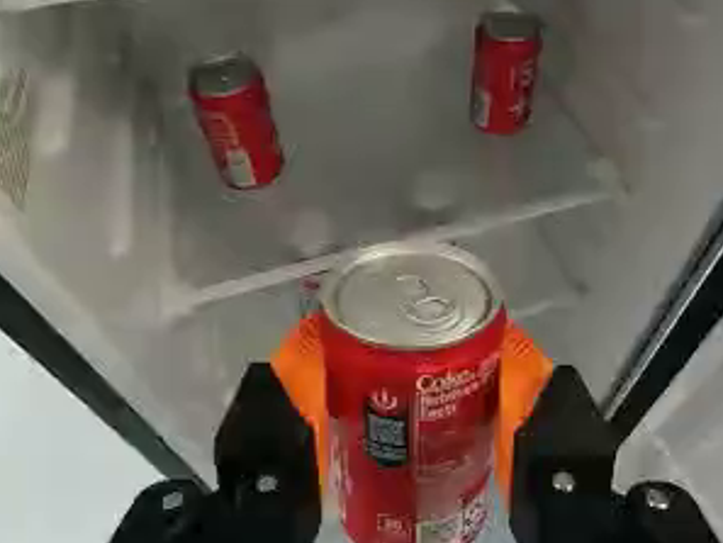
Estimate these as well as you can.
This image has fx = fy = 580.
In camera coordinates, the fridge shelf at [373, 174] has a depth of 21.4 inches.
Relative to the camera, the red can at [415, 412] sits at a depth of 6.4 inches.
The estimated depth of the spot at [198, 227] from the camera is 19.9 inches.
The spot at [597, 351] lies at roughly 24.1 inches from the camera.
